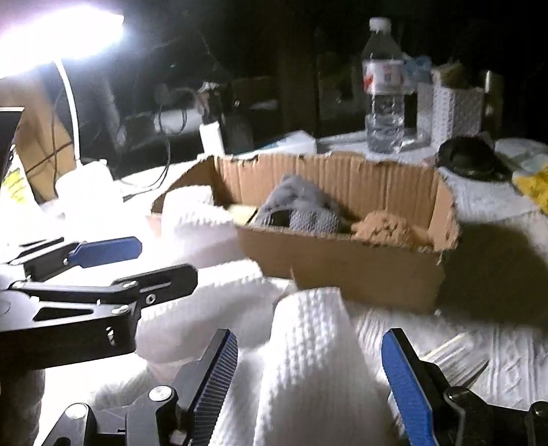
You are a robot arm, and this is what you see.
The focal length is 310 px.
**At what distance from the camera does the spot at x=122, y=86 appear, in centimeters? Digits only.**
43.6

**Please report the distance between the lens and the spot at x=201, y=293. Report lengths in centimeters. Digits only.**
18.3

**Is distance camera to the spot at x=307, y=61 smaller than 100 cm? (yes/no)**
Yes.

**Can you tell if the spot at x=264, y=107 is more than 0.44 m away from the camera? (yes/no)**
Yes.

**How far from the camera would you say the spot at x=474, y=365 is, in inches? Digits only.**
4.2

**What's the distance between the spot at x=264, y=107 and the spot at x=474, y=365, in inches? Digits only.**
21.6

